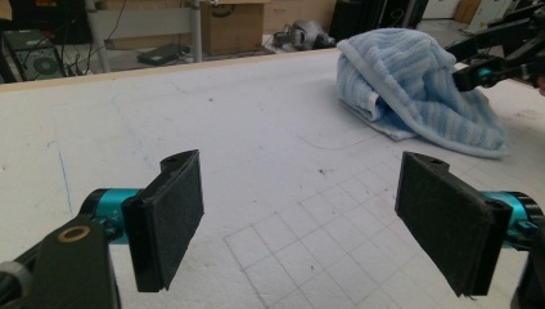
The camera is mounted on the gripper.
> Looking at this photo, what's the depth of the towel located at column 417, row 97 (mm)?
The towel located at column 417, row 97 sits about 296 millimeters away.
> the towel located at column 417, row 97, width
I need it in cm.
I'd say 10.3 centimeters.
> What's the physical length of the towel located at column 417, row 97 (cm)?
About 16.2 centimeters, I think.
